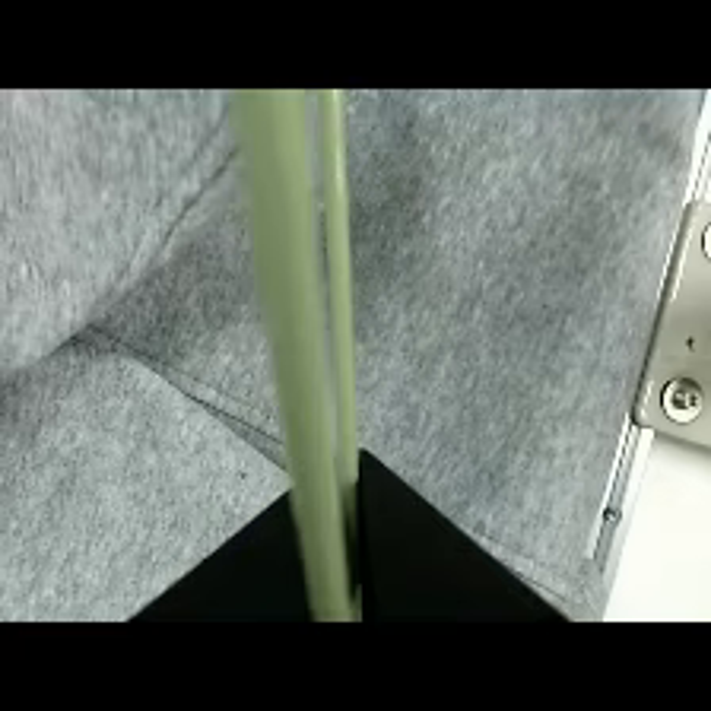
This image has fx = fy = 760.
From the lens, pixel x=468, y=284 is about 289 millimeters away.
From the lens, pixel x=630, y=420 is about 319 millimeters away.
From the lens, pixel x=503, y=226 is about 293 millimeters away.
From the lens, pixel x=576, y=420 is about 267 millimeters away.
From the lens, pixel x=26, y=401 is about 250 millimeters away.
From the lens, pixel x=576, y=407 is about 268 millimeters away.
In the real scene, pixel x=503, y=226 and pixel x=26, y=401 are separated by 183 millimeters, point to point.
